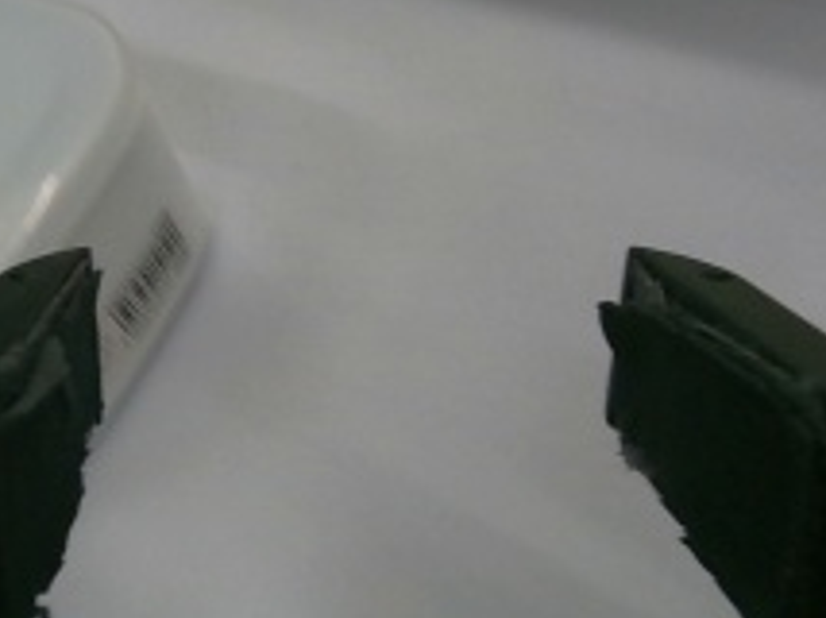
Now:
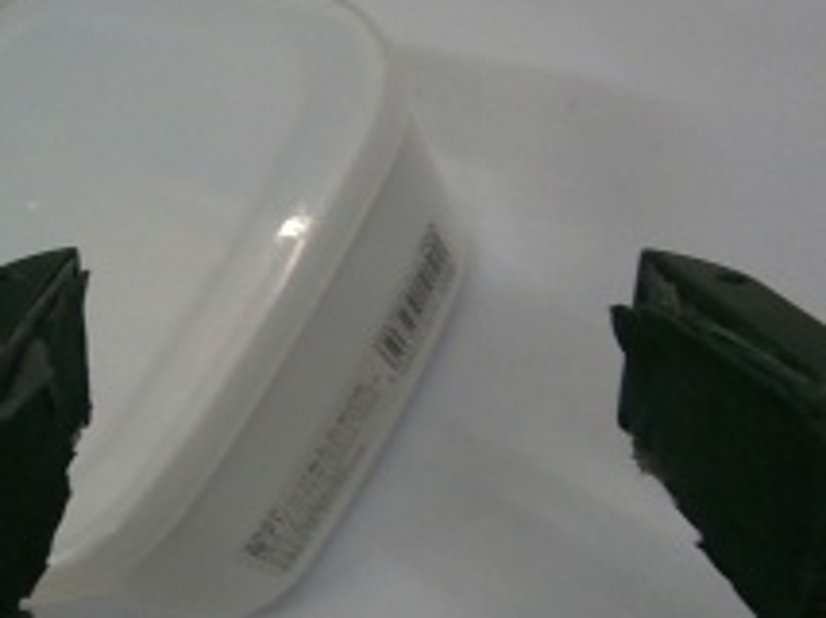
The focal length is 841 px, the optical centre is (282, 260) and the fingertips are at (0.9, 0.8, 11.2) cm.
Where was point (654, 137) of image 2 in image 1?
[378, 158]
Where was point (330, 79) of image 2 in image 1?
[77, 77]
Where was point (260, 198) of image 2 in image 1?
[8, 175]
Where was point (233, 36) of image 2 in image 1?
[0, 33]
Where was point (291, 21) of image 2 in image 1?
[51, 25]
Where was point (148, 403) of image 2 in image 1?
out of view
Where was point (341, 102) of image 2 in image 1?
[84, 97]
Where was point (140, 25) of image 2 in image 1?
out of view
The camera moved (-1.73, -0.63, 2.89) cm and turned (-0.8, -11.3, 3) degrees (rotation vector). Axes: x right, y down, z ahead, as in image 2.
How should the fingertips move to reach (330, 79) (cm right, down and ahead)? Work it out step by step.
Match in image 1: (77, 77)
Lens distortion: small
Without the rotation = (77, 77) rotated by (0.8, 11.3, -3) degrees = (237, 77)
Shift in x = 237 - 330 = -93 px
Pixels from centre = 237 - 282 = -45 px
Depth = (focal length * move right - pixels from centre * move ahead) / shift = (841 * (-1.73) - (-45) * 2.89) / (-93) = (-1454.93 - (-130.05)) / (-93) = -1324.88 / (-93) = 14.2 cm
Right of the camera = (x - centre x) * depth / focal length = (330 - 282) * 14.2 / 841 = 0.8 cm
Down from the camera = (y - centre y) * depth / focal length = (79 - 260) * 14.2 / 841 = -3.1 cm
Offset = (right, down, depth) - fingertips = (0.8, -3.1, 14.2) - (0.9, 0.8, 11.2) = (-0.1, -3.9, 3.0) cm
Would closing now pinch that exact spot? no
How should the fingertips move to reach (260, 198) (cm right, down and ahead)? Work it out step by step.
Match in image 1: (8, 175)
Lens distortion: small
Without the rotation = (8, 175) rotated by (0.8, 11.3, -3) degrees = (178, 177)
Shift in x = 178 - 260 = -82 px
Pixels from centre = 178 - 282 = -104 px
Depth = (focal length * move right - pixels from centre * move ahead) / shift = (841 * (-1.73) - (-104) * 2.89) / (-82) = (-1454.93 - (-300.56)) / (-82) = -1154.37 / (-82) = 14.1 cm
Right of the camera = (x - centre x) * depth / focal length = (260 - 282) * 14.1 / 841 = -0.4 cm
Down from the camera = (y - centre y) * depth / focal length = (198 - 260) * 14.1 / 841 = -1.0 cm
Offset = (right, down, depth) - fingertips = (-0.4, -1.0, 14.1) - (0.9, 0.8, 11.2) = (-1.3, -1.8, 2.9) cm
Would closing now pinch that exact spot? no
